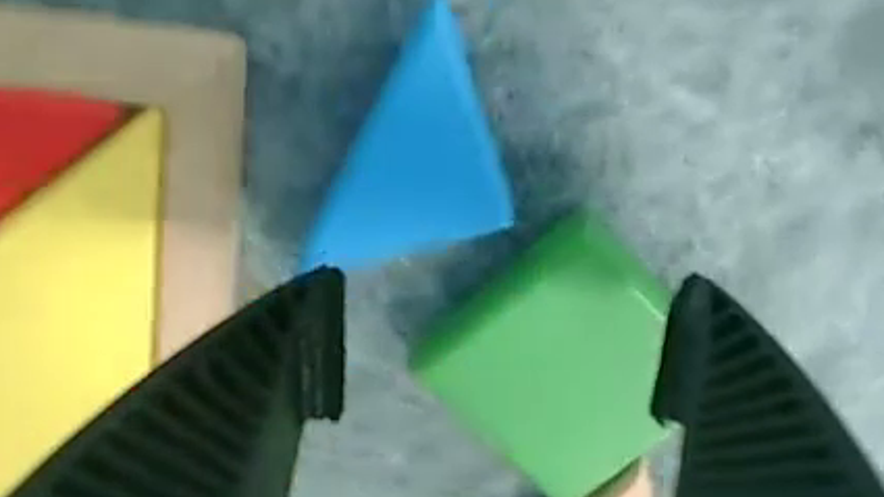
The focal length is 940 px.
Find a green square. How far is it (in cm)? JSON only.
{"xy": [543, 364], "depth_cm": 13.7}
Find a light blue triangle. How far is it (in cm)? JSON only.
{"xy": [419, 184], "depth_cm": 12.8}
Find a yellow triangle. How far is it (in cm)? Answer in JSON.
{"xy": [28, 329], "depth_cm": 13.9}
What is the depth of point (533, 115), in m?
0.133
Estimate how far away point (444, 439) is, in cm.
15.4
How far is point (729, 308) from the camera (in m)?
0.113
